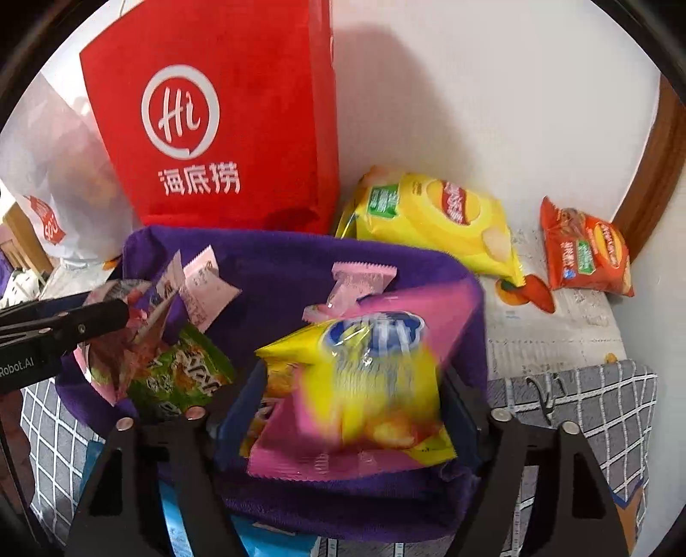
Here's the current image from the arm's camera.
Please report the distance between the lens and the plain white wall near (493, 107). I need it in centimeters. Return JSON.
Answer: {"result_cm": 19.7}
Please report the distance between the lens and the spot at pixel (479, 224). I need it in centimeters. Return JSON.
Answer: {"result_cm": 23.2}
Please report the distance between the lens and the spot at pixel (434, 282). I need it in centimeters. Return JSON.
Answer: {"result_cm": 20.2}
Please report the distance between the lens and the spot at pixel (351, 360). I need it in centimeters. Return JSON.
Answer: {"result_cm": 10.1}
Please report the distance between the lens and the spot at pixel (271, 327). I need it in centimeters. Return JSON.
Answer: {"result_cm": 20.0}
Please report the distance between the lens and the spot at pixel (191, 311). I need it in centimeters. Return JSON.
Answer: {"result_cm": 18.7}
